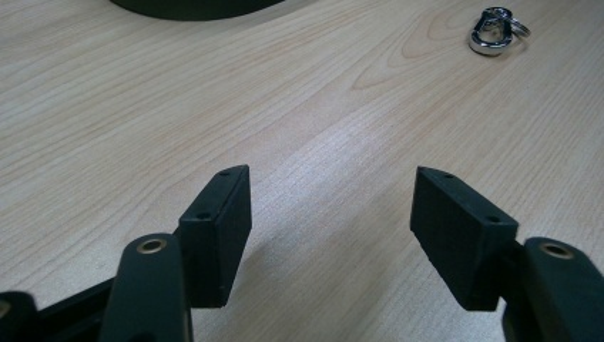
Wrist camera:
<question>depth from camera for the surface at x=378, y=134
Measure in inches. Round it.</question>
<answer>around 6 inches</answer>
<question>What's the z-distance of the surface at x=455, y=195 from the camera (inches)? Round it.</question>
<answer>around 3 inches</answer>
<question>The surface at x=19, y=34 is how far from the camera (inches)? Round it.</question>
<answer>around 7 inches</answer>
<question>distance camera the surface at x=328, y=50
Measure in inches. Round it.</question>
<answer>around 7 inches</answer>
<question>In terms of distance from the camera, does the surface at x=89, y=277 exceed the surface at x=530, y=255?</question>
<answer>yes</answer>
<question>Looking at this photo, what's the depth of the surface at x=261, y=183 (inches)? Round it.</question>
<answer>around 5 inches</answer>
